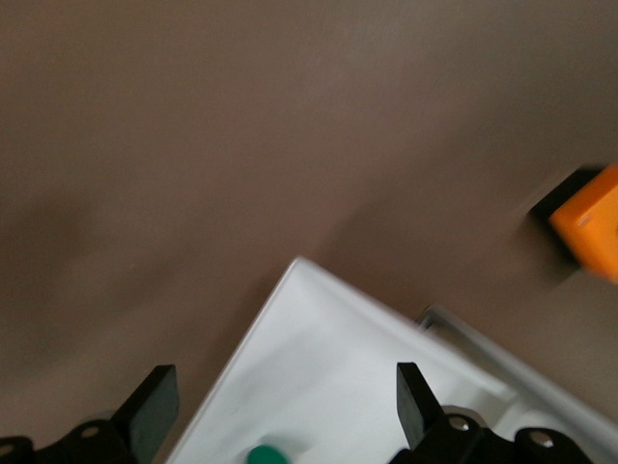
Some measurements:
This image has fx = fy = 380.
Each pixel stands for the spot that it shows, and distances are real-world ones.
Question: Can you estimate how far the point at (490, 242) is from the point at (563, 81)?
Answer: about 0.170 m

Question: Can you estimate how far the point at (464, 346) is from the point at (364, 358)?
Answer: about 0.120 m

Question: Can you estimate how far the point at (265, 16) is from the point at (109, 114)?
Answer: about 0.163 m

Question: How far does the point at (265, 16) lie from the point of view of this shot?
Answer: about 0.327 m

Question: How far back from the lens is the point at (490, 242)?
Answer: about 0.385 m

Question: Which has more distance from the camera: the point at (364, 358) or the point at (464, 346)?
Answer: the point at (464, 346)

